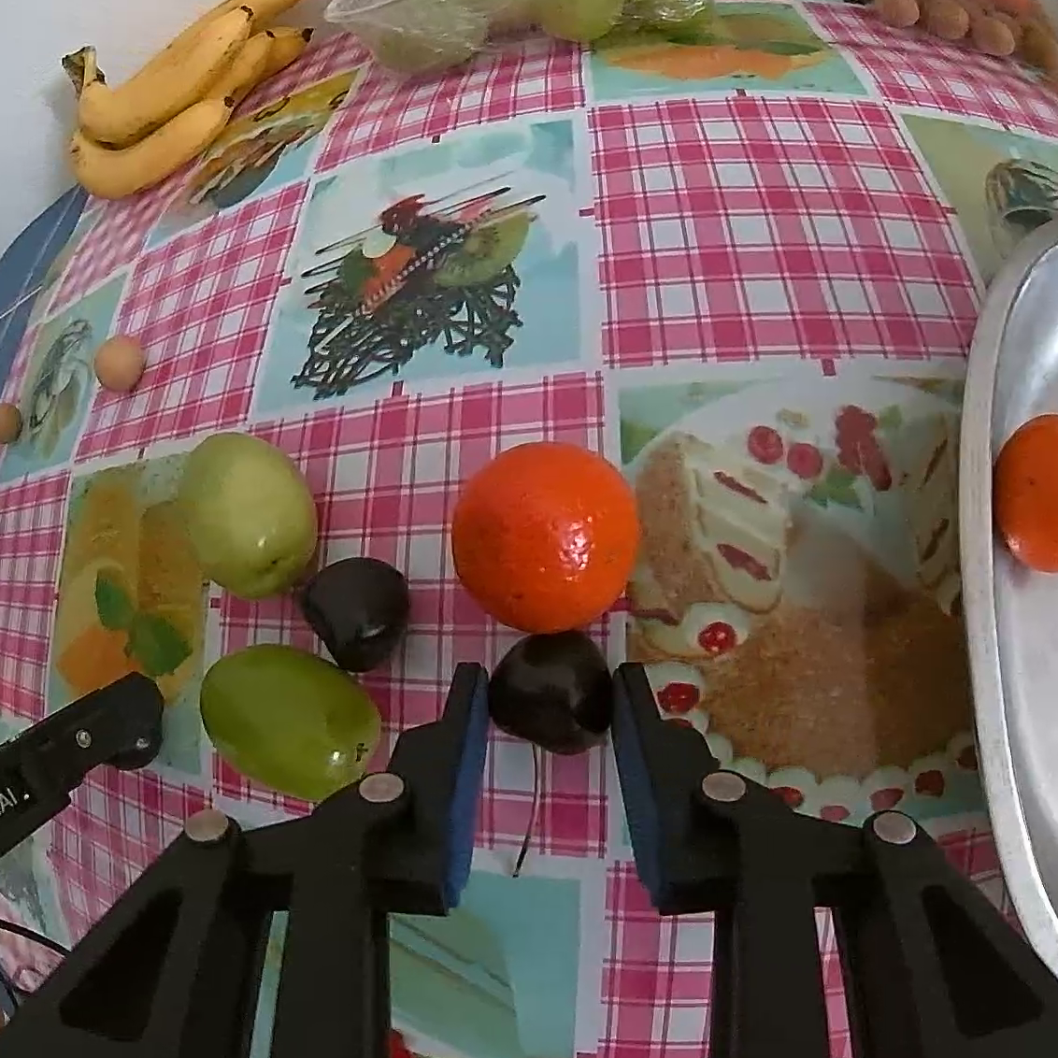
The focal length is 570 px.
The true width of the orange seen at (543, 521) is 0.038 m.
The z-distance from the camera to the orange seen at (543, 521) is 0.107 m.
